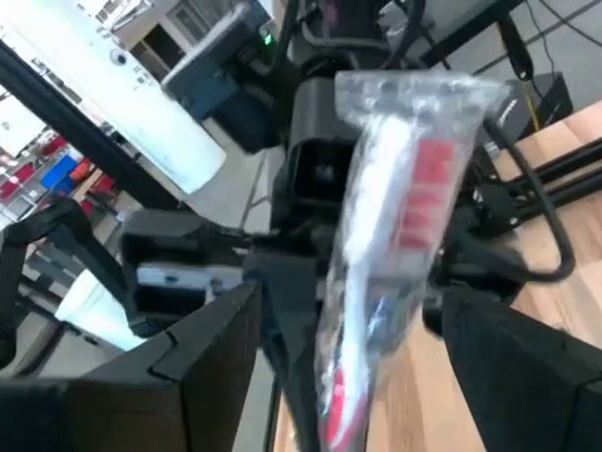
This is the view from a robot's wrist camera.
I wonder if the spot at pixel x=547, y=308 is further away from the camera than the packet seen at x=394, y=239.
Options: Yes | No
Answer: Yes
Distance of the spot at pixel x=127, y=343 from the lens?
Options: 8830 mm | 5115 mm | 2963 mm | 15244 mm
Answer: 2963 mm
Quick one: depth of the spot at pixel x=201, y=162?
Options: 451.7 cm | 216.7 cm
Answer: 451.7 cm
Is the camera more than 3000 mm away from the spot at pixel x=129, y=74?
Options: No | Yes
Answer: Yes
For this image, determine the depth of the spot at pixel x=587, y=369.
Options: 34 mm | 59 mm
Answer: 59 mm
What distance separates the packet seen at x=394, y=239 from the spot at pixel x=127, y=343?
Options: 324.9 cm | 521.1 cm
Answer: 324.9 cm
